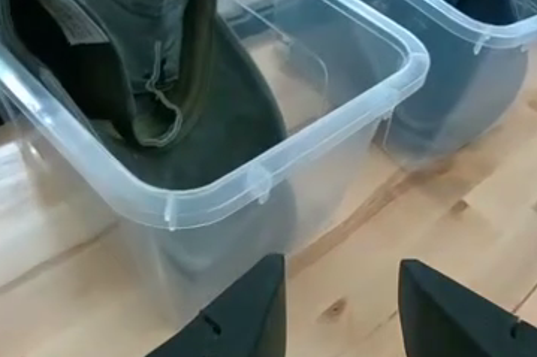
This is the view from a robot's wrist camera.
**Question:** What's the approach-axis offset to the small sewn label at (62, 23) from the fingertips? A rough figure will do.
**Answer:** 14 centimeters.

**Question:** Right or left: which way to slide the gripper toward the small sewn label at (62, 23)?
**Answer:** Hmm, left.

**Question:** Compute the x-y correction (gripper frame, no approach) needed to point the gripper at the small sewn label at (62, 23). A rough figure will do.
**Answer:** Shift 12 centimeters to the left and 5 centimeters up.

